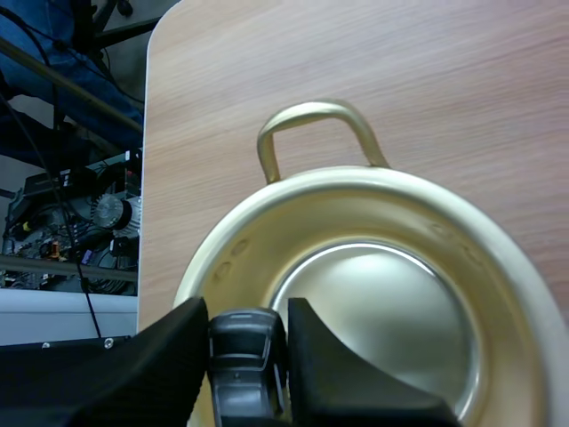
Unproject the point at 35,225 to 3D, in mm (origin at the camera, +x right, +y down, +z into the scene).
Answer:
(-891, 30, 1209)

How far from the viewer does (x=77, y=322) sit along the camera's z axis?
0.630m

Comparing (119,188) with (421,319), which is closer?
(421,319)

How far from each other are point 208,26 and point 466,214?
11.18 inches

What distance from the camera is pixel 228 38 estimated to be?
0.297m

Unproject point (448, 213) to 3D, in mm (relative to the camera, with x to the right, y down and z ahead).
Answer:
(65, -2, 138)

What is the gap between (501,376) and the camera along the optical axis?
149mm

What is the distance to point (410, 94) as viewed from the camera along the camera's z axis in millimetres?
224

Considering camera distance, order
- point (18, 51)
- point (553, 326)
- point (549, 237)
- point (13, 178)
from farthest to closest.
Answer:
1. point (13, 178)
2. point (18, 51)
3. point (549, 237)
4. point (553, 326)

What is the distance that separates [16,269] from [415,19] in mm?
705

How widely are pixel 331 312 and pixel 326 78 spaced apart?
0.541 feet

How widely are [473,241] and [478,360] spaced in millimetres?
71

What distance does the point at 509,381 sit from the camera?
0.142m

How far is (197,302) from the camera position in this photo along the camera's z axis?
0.110 meters

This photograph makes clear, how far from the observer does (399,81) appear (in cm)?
22.8

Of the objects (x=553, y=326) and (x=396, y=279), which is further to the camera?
(x=396, y=279)

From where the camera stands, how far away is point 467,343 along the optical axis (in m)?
0.172

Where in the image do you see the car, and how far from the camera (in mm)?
(246, 355), 103 mm
